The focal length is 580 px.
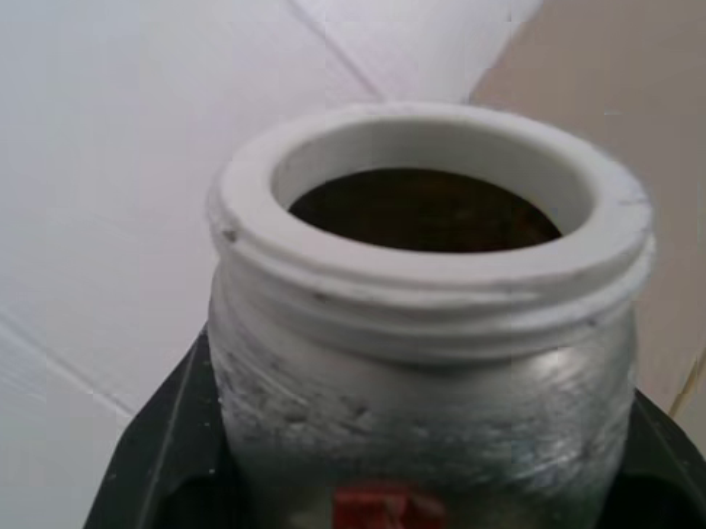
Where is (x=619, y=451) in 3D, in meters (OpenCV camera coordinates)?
(0.029, 0.020, 0.062)

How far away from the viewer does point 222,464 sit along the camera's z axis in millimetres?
61

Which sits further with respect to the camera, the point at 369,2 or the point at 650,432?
the point at 369,2

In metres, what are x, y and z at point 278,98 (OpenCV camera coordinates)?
(-0.076, -0.168, 0.583)

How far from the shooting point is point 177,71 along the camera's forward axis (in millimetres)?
547

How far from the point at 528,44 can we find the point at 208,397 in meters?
0.680

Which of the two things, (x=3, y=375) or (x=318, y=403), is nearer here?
(x=318, y=403)

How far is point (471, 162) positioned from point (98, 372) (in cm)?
54.6

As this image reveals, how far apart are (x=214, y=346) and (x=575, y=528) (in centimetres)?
4.4

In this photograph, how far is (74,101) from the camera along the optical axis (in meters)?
0.517

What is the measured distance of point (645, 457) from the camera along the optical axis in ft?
0.208

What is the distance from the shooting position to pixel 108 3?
52.2 cm

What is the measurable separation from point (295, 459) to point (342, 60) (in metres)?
0.595

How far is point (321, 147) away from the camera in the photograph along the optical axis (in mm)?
64

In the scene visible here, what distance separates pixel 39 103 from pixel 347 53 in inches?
11.99

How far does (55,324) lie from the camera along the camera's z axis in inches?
20.51

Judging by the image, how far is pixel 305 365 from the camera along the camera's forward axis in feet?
0.176

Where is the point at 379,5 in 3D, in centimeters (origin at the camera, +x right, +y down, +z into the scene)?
(2.8, -27.6, 61.7)

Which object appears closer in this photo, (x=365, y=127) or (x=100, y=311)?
(x=365, y=127)

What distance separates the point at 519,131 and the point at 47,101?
550 mm

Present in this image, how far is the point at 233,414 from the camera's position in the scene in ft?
0.199
